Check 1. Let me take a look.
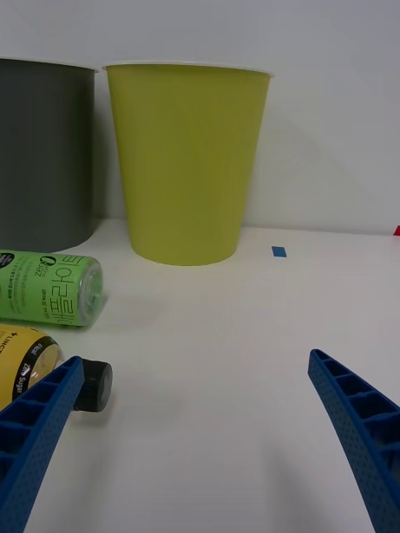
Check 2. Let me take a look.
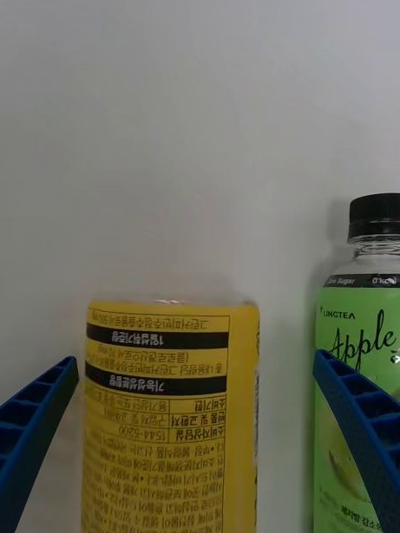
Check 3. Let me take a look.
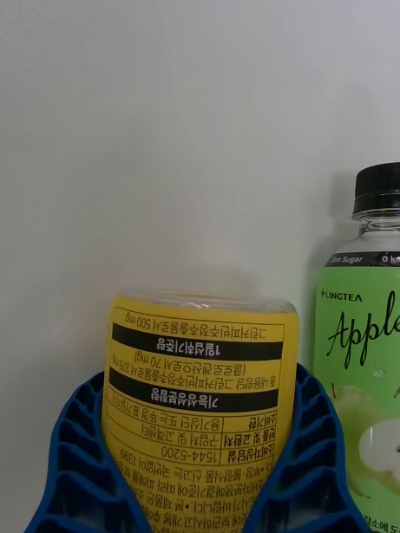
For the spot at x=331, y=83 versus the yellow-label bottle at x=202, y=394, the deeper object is the spot at x=331, y=83.
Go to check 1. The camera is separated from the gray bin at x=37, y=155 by 39.8 cm.
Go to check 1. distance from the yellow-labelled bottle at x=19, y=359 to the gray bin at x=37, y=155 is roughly 29.0 cm
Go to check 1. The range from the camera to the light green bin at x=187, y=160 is 37.7 cm.
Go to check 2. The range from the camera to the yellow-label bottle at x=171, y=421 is 9.7 cm.
